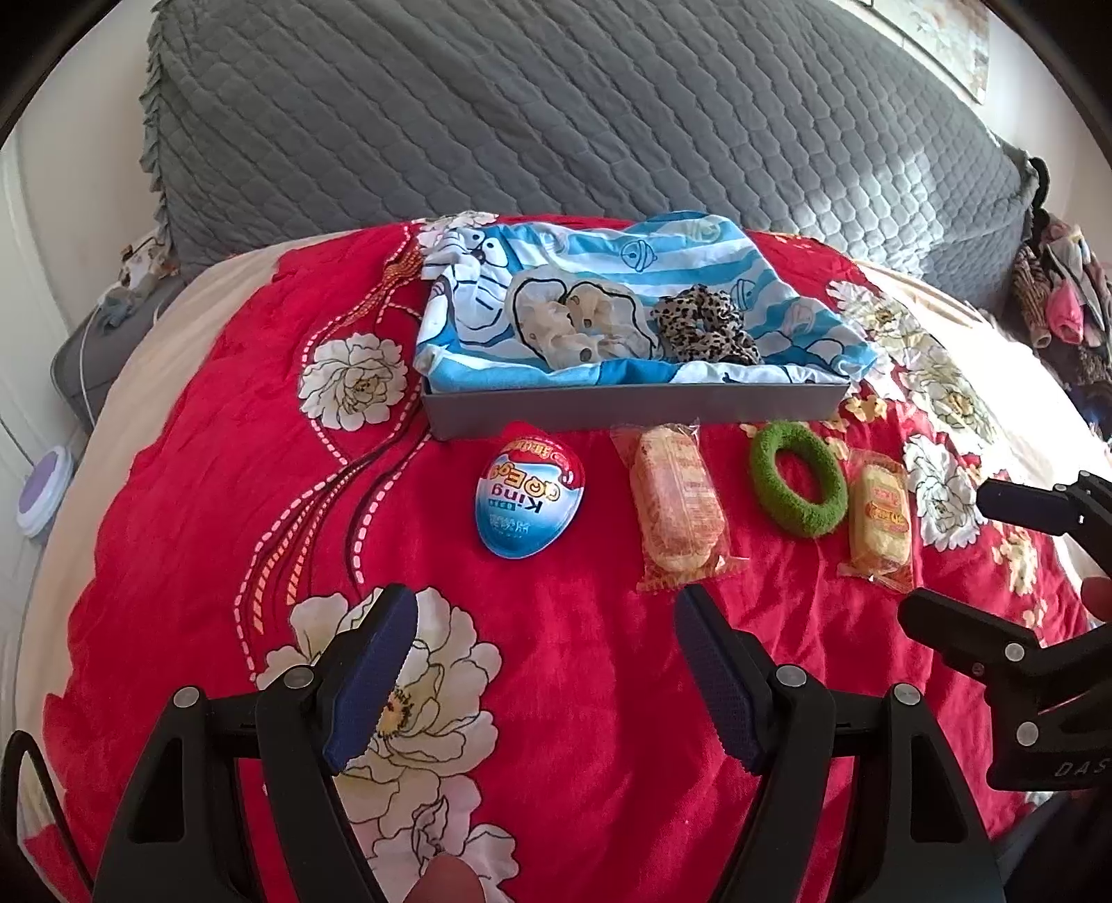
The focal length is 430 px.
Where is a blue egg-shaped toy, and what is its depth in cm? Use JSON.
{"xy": [530, 490], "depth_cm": 20.5}
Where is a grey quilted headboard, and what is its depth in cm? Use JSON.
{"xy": [484, 136], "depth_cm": 45.7}
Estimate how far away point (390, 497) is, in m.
0.237
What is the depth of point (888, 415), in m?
0.270
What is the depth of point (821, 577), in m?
0.204
